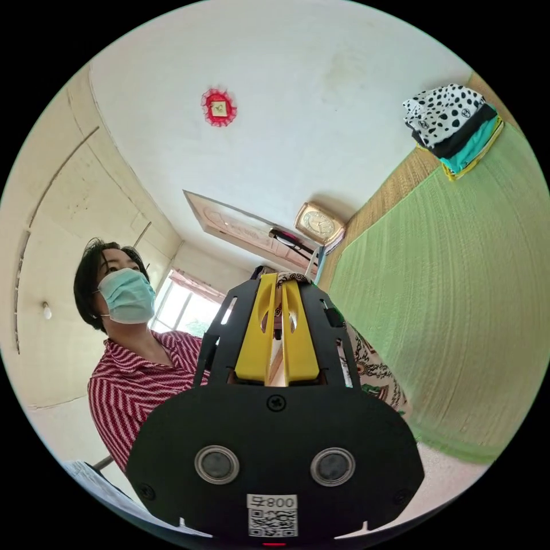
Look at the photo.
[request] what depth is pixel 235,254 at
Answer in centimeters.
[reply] Estimated at 247.0 cm.
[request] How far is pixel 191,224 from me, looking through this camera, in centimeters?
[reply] Depth: 208.7 cm.
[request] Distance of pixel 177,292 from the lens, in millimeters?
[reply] I'd say 2921 mm.
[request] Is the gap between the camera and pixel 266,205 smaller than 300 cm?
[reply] yes
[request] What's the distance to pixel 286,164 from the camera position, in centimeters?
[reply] About 75.4 cm from the camera.
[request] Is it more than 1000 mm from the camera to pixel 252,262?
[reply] yes
